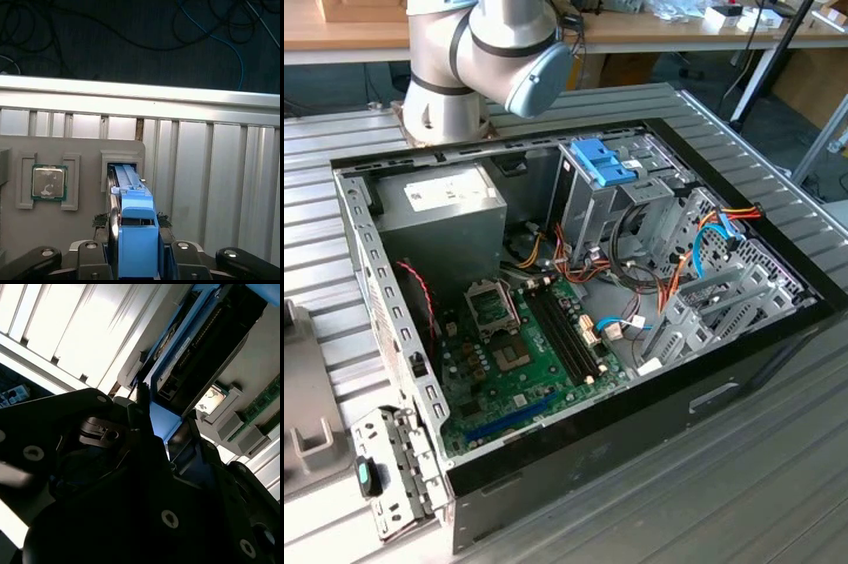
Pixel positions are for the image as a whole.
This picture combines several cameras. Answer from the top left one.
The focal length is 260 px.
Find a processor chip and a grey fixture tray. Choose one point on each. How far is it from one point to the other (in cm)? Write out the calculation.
Processor chip: at (48, 182), depth: about 26.7 cm
Grey fixture tray: at (85, 228), depth: about 28.0 cm
Offset across the image: about 6.4 cm
Depth offset = 28.0 - 26.7 = 1.3 cm
Total distance = sqrt(offset across the image^2 + depth offset^2) = sqrt(6.4^2 + 1.3^2) = 6.5 cm
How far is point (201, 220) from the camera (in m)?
0.29
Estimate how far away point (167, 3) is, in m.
1.10
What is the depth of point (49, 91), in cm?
28.7
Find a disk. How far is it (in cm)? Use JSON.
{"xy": [130, 188], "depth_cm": 16.1}
